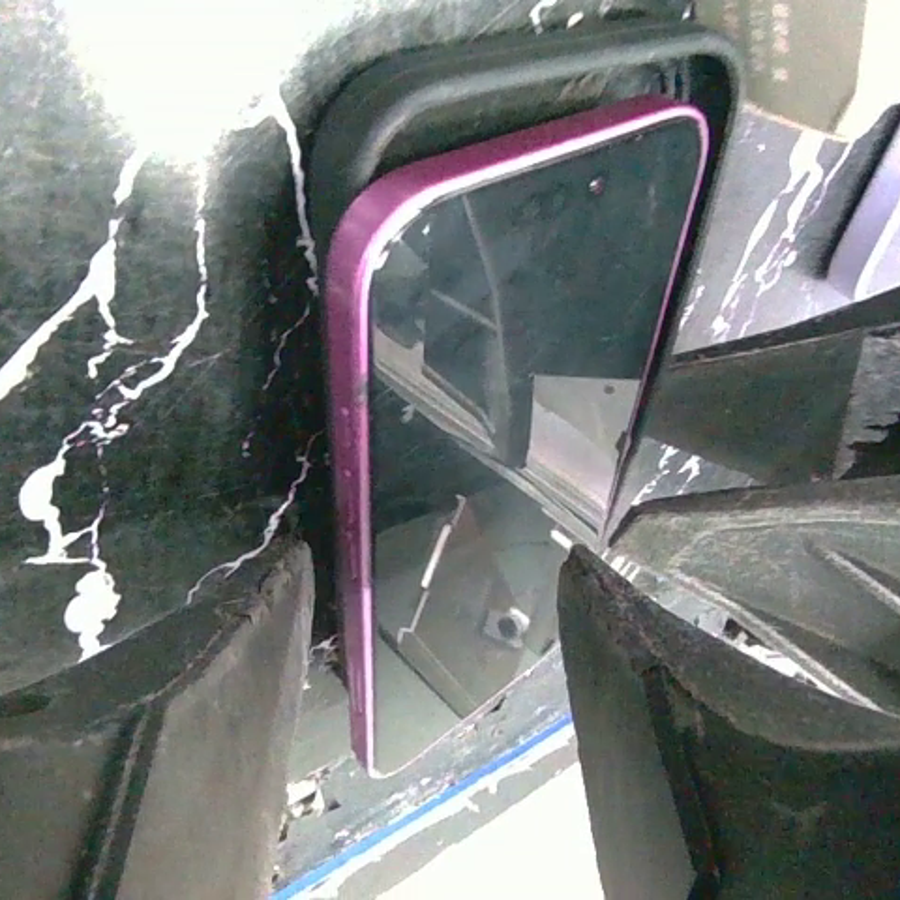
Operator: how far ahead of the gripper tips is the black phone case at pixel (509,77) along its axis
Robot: Around 2.5 centimeters to go.
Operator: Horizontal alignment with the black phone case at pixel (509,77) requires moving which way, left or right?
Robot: Going by the photo, right.
